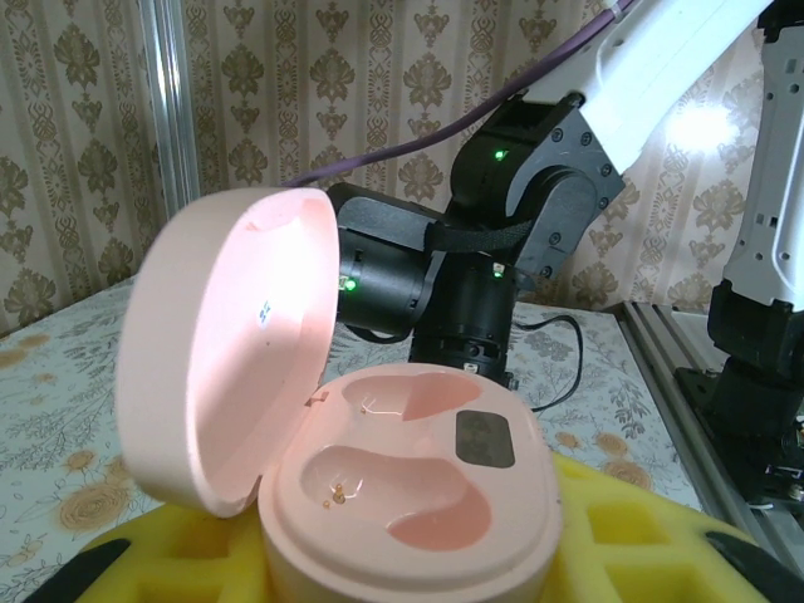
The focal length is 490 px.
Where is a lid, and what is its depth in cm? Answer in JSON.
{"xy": [210, 270], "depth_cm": 4.8}
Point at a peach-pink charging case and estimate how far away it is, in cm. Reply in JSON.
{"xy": [395, 496], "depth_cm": 6.4}
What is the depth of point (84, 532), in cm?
31.8
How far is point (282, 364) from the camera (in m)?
0.087
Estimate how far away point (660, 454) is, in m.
0.424
